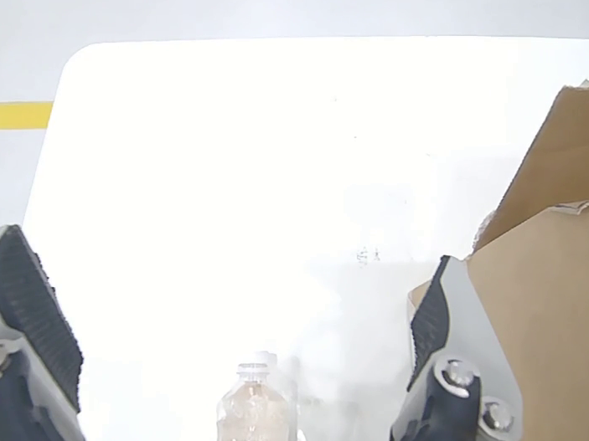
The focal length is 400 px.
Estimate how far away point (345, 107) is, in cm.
46.9
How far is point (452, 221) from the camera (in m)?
0.417
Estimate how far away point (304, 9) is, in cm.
123.8
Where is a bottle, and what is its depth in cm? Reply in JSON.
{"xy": [251, 416], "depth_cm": 36.6}
